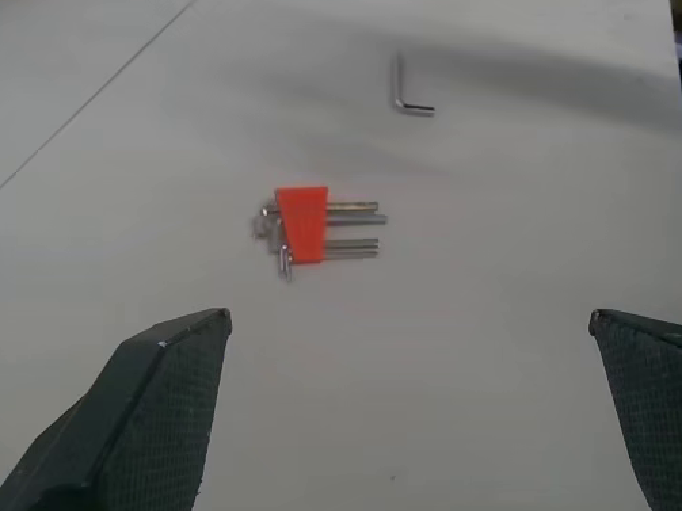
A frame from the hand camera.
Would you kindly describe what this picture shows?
A red holder with several metal hex keys lies on a pale surface with one loose hex key nearby, and two dark gripper fingers are visible at the lower edges.
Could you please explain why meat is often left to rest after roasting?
Resting helps the meat keep more of its juices when it is sliced.
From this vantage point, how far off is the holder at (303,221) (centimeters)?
approx. 28.6 centimetres
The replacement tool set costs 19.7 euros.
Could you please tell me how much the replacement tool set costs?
The replacement tool set costs 19.7 euros.
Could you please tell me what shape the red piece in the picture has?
It is roughly a trapezoid, wider at one end than the other.
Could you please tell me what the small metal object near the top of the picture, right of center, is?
An L-shaped hex key
